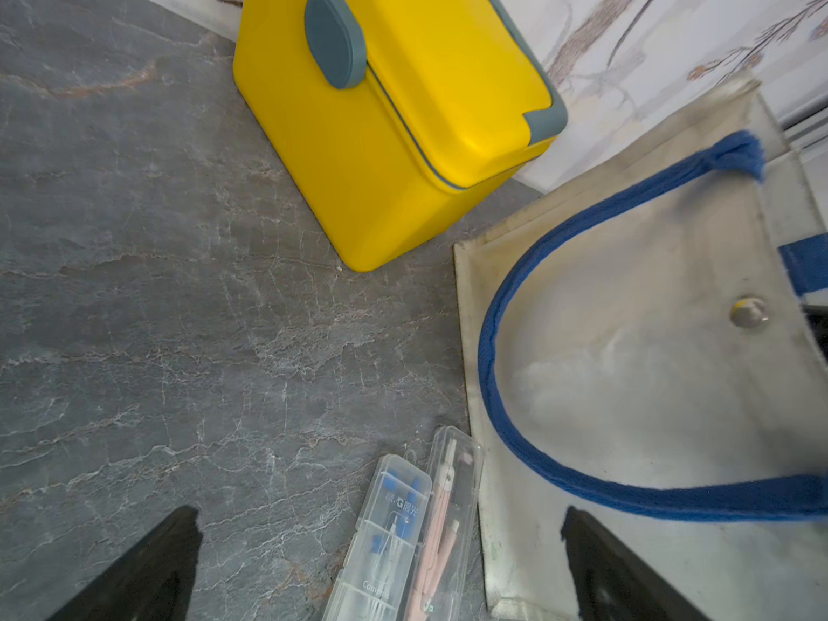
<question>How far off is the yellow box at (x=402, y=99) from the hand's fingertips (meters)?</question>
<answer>0.194</answer>
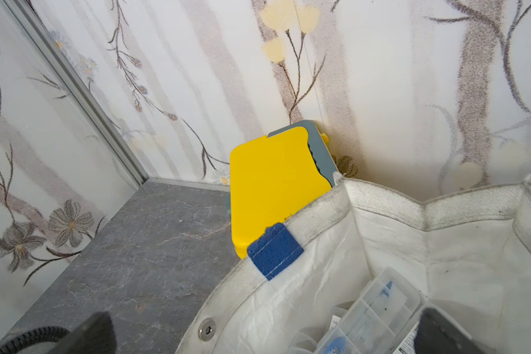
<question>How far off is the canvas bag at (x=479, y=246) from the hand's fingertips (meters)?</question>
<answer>0.217</answer>
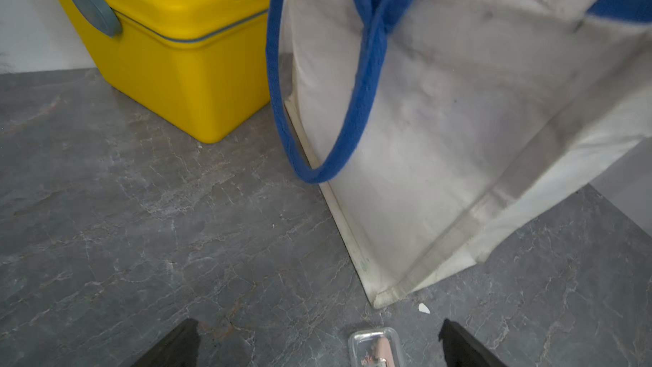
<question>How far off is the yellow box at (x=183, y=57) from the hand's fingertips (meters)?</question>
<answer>0.250</answer>
